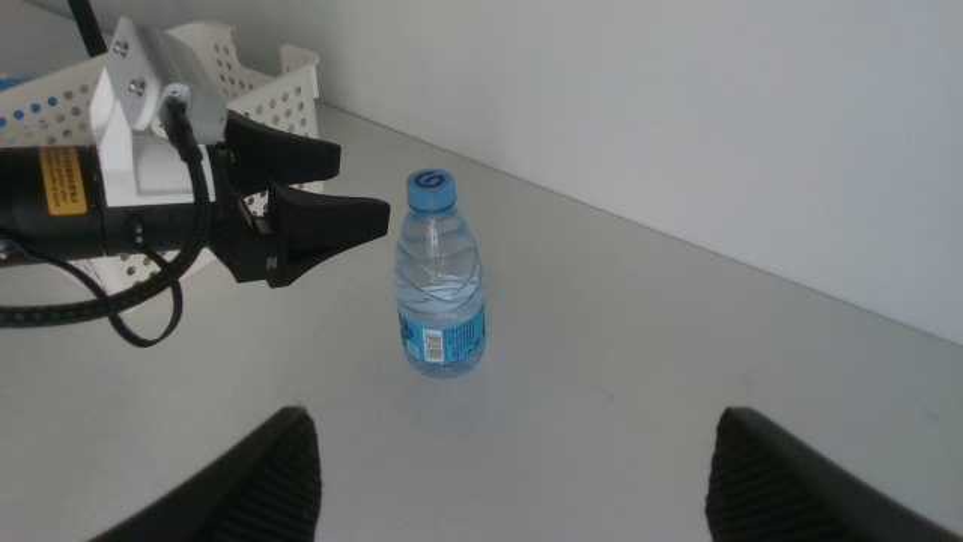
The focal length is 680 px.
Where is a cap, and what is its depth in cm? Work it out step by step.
Location: (432, 196)
Endpoints: (407, 190), (455, 190)
Size in pixels = 455 - 407 = 48 px
Real size ~ 3.1 cm
Depth = focal length * real size / size in pixels = 680 * 3.1 / 48 = 43.9 cm
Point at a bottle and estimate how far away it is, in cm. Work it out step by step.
Location: (440, 280)
Endpoints: (394, 276), (481, 269)
Size in pixels = sqrt((481 - 394)**2 + (276 - 269)**2) = 87 px
Real size ~ 6.1 cm
Depth = focal length * real size / size in pixels = 680 * 6.1 / 87 = 47.7 cm
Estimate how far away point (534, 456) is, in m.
0.472
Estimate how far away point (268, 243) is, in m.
0.332
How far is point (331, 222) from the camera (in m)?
0.359
